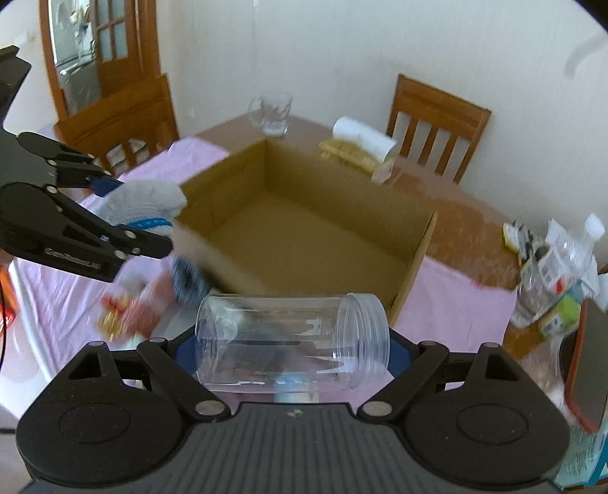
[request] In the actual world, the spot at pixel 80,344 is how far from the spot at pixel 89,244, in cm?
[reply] Roughly 26.6 cm
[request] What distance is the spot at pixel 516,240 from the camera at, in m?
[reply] Roughly 0.473 m
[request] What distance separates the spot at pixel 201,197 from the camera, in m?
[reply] Roughly 0.372 m
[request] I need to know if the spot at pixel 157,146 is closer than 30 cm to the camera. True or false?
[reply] False
